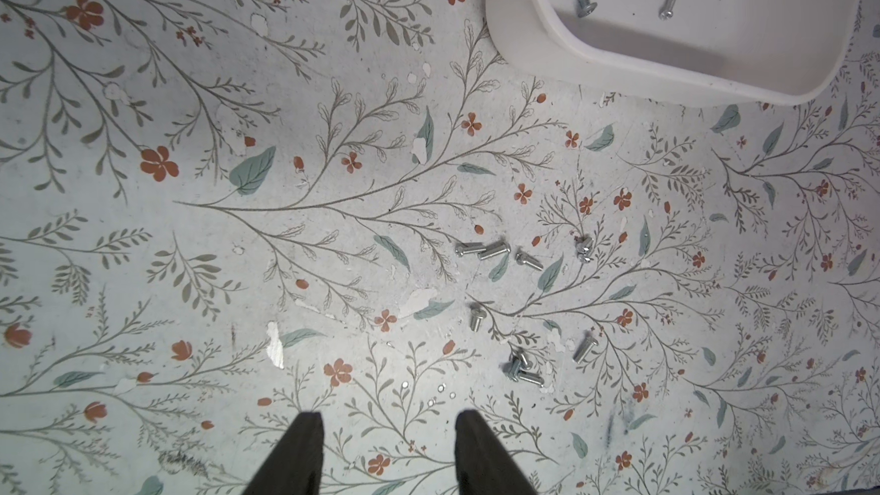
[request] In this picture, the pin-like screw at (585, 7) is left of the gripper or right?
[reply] right
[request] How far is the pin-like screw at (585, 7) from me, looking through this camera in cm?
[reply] roughly 22.8 centimeters
